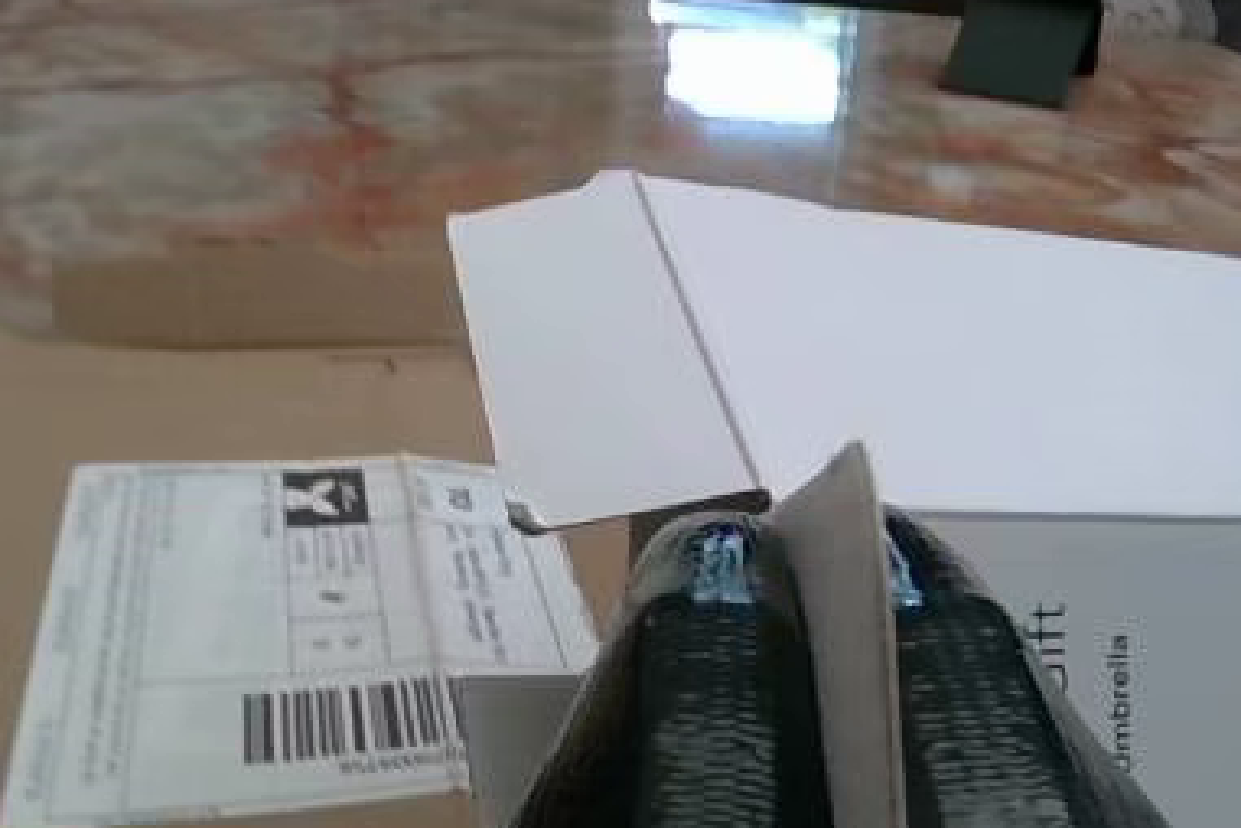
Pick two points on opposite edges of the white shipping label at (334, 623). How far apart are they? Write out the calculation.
Physical size ≈ 9.3 cm
Opposite edges: (33, 653), (581, 600)
Apparent size = √((581 − 33)² + (653 − 600)²) = 551 px
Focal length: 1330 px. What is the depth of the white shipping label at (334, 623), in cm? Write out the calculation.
Distance = focal length × physical size ÷ apparent size = 1330 × 9.3 ÷ 551 = 22.4 cm
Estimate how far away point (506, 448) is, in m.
0.13
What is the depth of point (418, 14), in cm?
77.3
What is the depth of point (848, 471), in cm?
8.5
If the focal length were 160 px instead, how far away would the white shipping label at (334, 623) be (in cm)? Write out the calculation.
Distance = focal length × physical size ÷ apparent size = 160 × 9.3 ÷ 551 = 2.7 cm
